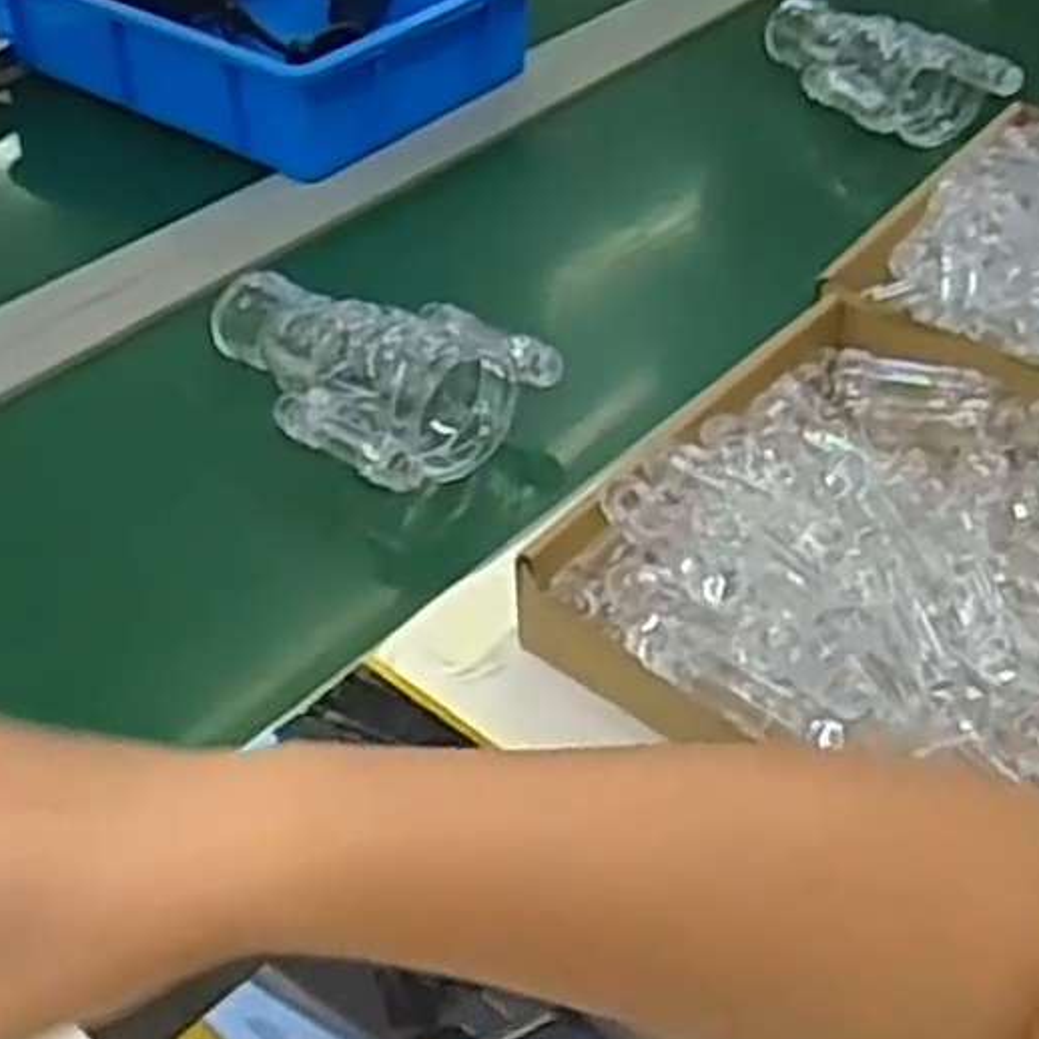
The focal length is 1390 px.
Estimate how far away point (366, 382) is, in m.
0.742
